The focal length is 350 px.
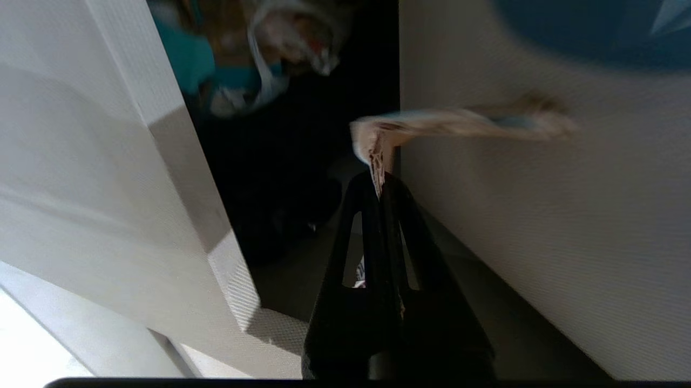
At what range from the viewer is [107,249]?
164mm

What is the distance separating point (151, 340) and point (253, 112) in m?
0.65

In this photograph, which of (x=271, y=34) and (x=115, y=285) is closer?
(x=115, y=285)

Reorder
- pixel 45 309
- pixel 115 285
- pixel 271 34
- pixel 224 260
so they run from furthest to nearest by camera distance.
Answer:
pixel 45 309 → pixel 271 34 → pixel 115 285 → pixel 224 260

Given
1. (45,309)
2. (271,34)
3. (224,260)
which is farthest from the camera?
(45,309)

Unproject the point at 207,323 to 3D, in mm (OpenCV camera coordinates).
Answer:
(-74, 67, 185)

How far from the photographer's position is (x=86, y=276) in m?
0.20

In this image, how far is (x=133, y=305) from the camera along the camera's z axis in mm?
210

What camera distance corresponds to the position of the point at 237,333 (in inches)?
7.13

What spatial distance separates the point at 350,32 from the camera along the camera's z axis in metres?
0.40

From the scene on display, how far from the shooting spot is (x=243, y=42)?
316 mm

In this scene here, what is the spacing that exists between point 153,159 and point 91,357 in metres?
0.74

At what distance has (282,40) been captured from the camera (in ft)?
1.09

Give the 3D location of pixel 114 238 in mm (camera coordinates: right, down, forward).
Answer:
(-102, 18, 153)

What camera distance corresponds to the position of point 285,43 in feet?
1.10

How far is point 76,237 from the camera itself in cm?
16.9

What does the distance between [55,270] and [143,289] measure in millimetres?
82

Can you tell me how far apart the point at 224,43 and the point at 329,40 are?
0.10 m

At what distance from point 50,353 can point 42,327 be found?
0.179ft

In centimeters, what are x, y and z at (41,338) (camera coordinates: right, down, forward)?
(-51.3, 23.7, 58.4)

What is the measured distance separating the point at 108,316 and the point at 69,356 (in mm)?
86

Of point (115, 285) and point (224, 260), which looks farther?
point (115, 285)
